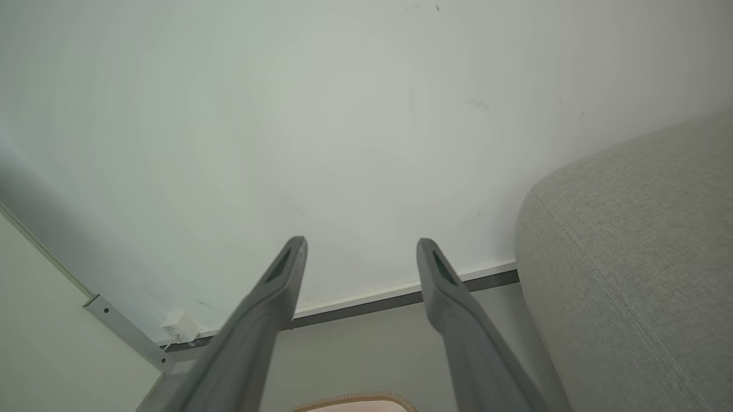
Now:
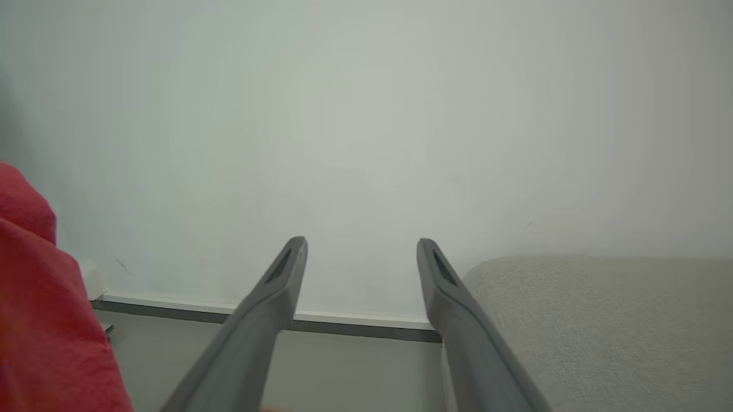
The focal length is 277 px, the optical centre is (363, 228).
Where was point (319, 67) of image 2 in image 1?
[287, 49]
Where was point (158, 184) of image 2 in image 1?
[200, 224]
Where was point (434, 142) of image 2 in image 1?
[436, 71]
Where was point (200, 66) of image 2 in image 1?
[185, 101]
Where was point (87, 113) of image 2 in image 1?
[118, 186]
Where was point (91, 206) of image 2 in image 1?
[158, 264]
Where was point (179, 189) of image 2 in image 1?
[218, 222]
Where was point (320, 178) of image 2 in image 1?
[335, 161]
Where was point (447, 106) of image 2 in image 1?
[435, 25]
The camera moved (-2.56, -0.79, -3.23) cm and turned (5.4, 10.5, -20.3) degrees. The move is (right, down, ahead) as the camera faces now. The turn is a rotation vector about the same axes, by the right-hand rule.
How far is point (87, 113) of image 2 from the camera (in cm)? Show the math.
Same point in image 1: (118, 186)
Lens distortion: too large to triangulate
Depth by eye ≈ 61.4 cm
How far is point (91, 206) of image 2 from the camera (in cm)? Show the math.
Same point in image 1: (158, 264)
Lens distortion: too large to triangulate
Depth by eye ≈ 71.8 cm
